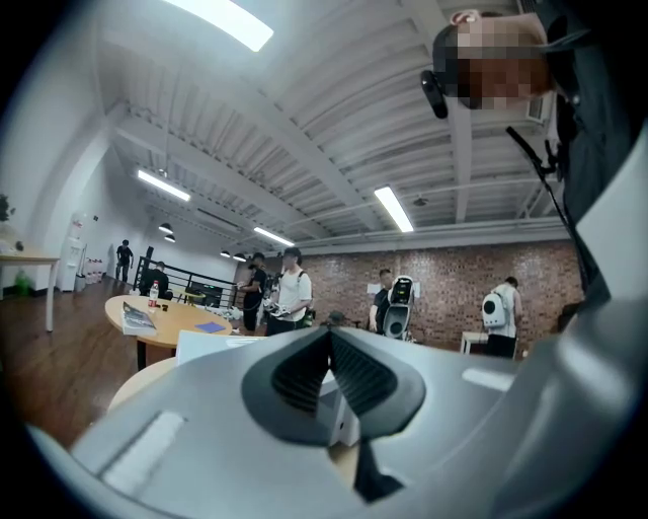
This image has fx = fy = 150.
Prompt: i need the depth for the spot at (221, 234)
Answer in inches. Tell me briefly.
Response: The distance between the lens and the spot at (221, 234) is 172.0 inches.

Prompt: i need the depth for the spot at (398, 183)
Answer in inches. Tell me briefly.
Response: The distance between the lens and the spot at (398, 183) is 83.1 inches.

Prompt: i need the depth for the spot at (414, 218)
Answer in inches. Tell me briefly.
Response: The distance between the lens and the spot at (414, 218) is 113.1 inches.

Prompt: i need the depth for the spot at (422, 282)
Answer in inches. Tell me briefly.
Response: The distance between the lens and the spot at (422, 282) is 103.4 inches.

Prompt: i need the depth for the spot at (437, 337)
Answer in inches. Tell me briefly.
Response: The distance between the lens and the spot at (437, 337) is 83.7 inches.

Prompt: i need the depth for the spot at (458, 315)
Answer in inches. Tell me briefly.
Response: The distance between the lens and the spot at (458, 315) is 80.8 inches.

